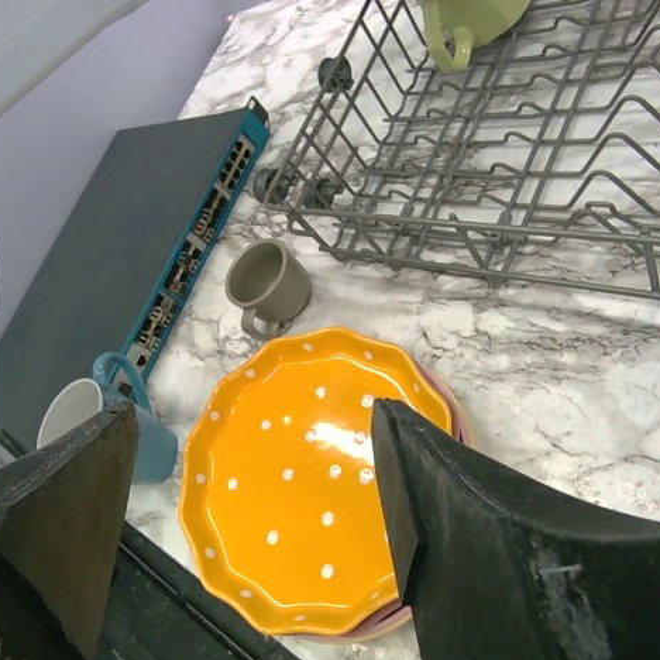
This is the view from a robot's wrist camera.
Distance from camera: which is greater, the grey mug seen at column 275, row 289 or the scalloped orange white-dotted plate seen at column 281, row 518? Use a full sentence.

Of the two, the grey mug seen at column 275, row 289 and the scalloped orange white-dotted plate seen at column 281, row 518, the farther is the grey mug.

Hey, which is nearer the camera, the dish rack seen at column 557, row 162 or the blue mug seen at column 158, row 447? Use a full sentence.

Of the dish rack seen at column 557, row 162 and the blue mug seen at column 158, row 447, the shallower in depth is the dish rack.

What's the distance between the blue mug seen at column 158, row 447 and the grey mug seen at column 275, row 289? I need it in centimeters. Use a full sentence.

The 3D distance between the blue mug seen at column 158, row 447 and the grey mug seen at column 275, row 289 comes to 18 cm.

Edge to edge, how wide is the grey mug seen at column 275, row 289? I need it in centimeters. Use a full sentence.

The grey mug seen at column 275, row 289 measures 6 cm across.

